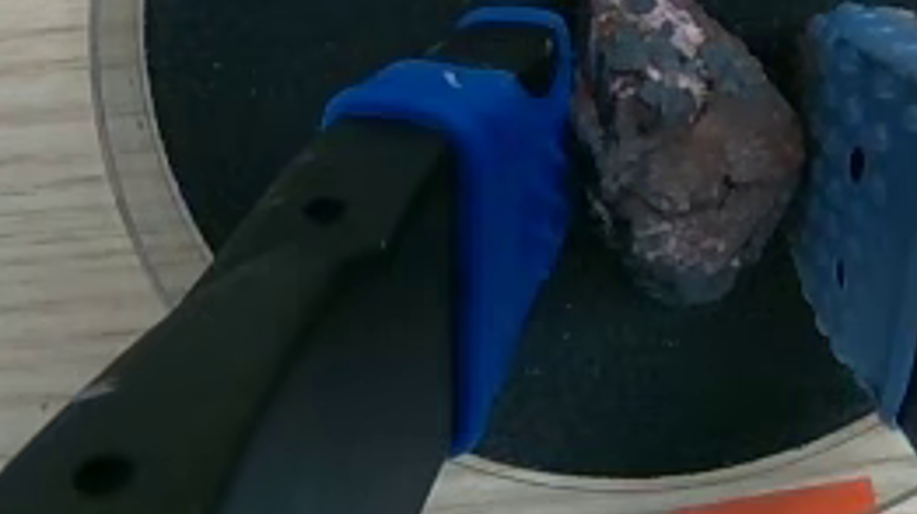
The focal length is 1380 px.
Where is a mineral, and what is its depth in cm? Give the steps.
Position in the image: (687, 127)
Opposite edges: (575, 131), (803, 131)
Span in pixels = 803 - 575 = 228 px
Real span ~ 2.3 cm
Distance from the camera = focal length * real span / span in pixels = 1380 * 2.3 / 228 = 13.9 cm
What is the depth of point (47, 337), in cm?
12.8
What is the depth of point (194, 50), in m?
0.121
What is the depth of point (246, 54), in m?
0.121
